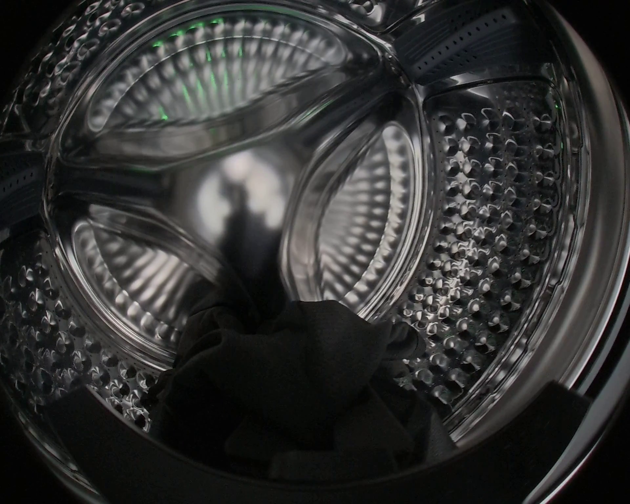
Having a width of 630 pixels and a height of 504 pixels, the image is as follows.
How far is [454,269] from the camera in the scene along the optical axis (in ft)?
0.624

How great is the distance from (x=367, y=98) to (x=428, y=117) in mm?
105

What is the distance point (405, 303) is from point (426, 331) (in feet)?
0.177

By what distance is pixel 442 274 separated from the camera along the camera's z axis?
8.12 inches

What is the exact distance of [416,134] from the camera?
18.2cm

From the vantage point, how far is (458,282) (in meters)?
0.182

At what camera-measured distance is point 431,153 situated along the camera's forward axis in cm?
18.8

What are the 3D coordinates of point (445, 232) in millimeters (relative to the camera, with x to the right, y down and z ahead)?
(189, -27, 207)

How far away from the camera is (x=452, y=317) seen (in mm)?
178

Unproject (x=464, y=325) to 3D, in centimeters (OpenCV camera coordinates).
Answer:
(18.7, 9.1, 15.9)

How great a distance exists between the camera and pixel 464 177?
16.6cm

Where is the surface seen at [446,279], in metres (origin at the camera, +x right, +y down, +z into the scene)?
(0.184, 0.039, 0.199)

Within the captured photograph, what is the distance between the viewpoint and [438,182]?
0.654 ft

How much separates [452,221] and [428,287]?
102 mm

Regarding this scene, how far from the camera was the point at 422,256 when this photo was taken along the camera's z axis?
0.769 feet
